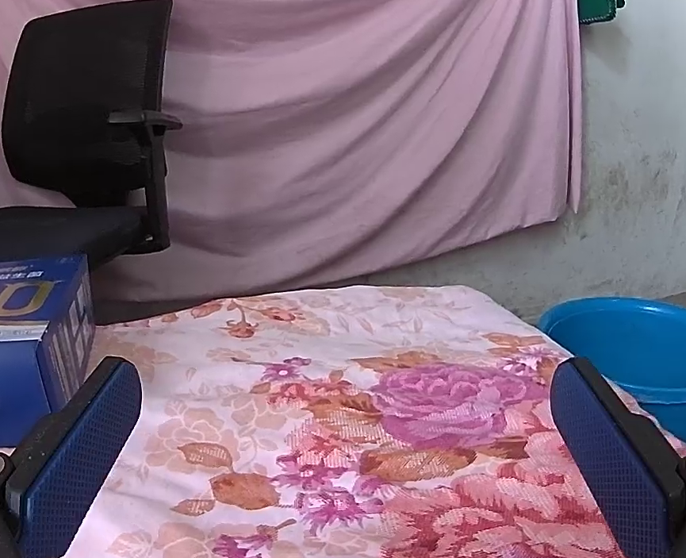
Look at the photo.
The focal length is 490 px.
How far from the surface at (128, 163) is the surface at (436, 277) (m)? Format: JSON
Answer:
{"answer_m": 0.916}
How far from the surface at (219, 270) is the surface at (383, 9) (m)? Format: JSON
Answer:
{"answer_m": 0.802}
How far from the surface at (500, 552) is the surface at (354, 322) (m)? Format: JSON
Answer:
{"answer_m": 0.334}
Give me the range from the camera to the surface at (436, 277). Give it in m. Format: JSON
Answer:
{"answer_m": 1.440}
Find out if the surface at (383, 9) is farther than 0.5 m from the camera
Format: JSON
Answer:
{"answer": true}
Distance to the surface at (128, 163) exceeds distance to the surface at (354, 322) by how much (m)? Format: JSON
Answer:
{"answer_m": 0.466}
delta depth the surface at (174, 238) vs the surface at (500, 552) (m)? Format: JSON
Answer:
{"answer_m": 0.993}
